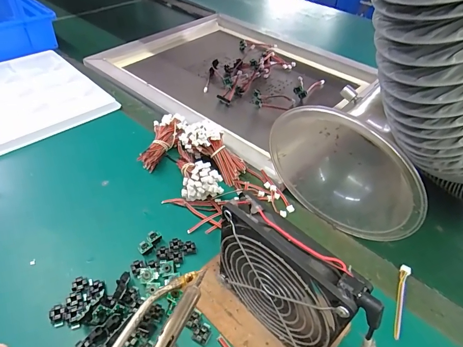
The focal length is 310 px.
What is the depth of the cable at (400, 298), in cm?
32.5
